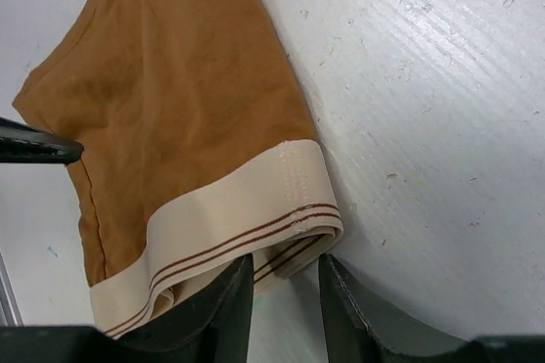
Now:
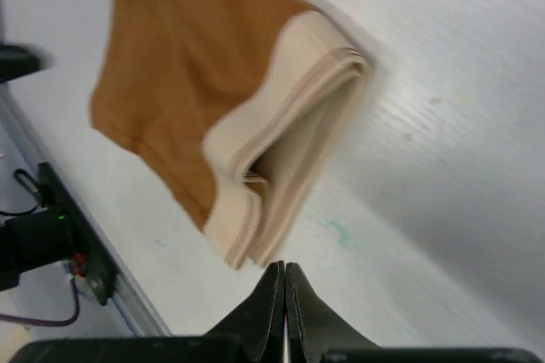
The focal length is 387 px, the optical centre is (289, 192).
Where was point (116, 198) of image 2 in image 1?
[19, 194]
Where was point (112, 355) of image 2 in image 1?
on the gripper
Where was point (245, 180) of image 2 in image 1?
moved
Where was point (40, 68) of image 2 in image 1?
moved
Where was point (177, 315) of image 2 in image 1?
hidden
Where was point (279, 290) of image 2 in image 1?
on the gripper
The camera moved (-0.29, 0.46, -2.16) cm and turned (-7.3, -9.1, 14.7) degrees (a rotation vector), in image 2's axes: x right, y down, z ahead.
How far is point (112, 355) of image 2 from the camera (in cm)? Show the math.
Match in image 1: it moves with the camera, so can't triangulate
Depth by eye ~ 3.2 cm
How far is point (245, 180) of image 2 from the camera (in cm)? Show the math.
Match in image 1: it moved, so can't triangulate
Depth by eye ~ 19.9 cm
